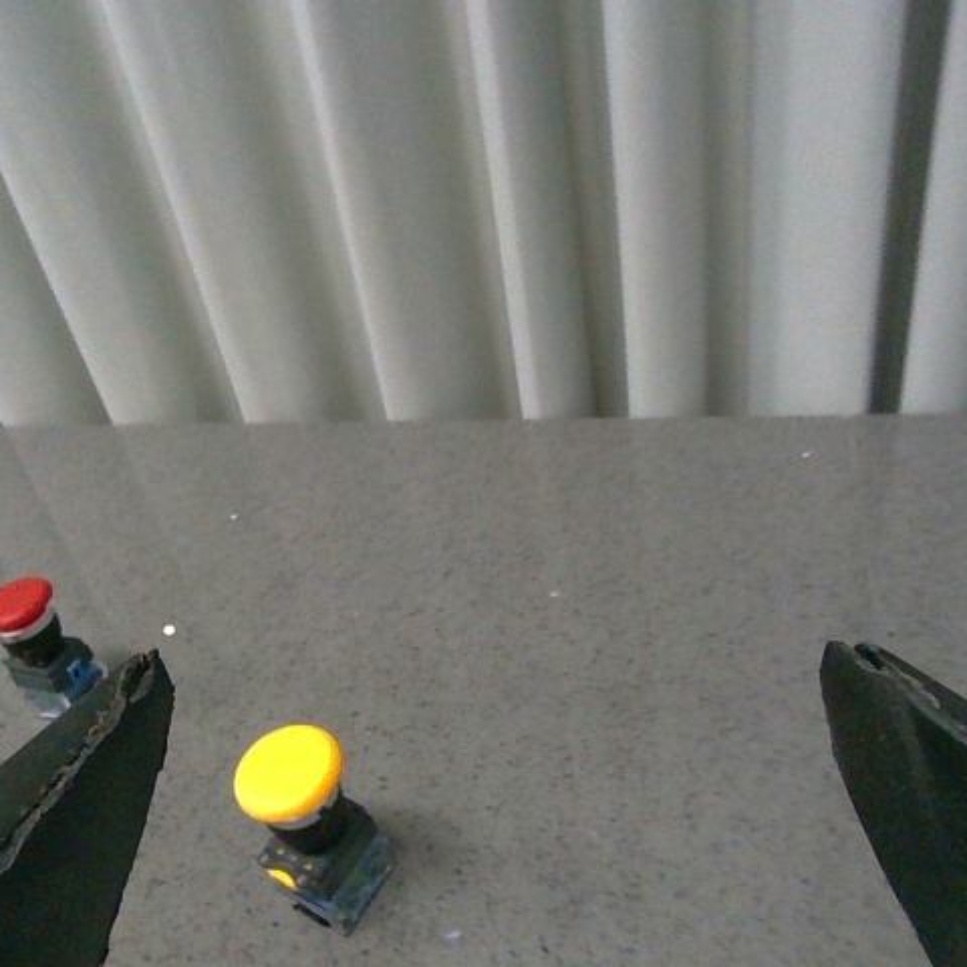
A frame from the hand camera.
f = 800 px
Prompt: If the picture were reflected across its vertical centre line, is the red button @ (15, 603) then to the right or left of the yellow cap @ (289, 774)?
Response: Right

Prompt: Making a two-panel strip of the yellow cap @ (289, 774) and the red button @ (15, 603) arranged as they are in the photo, which panel goes on the left, the yellow cap @ (289, 774) or the red button @ (15, 603)?
Response: The red button

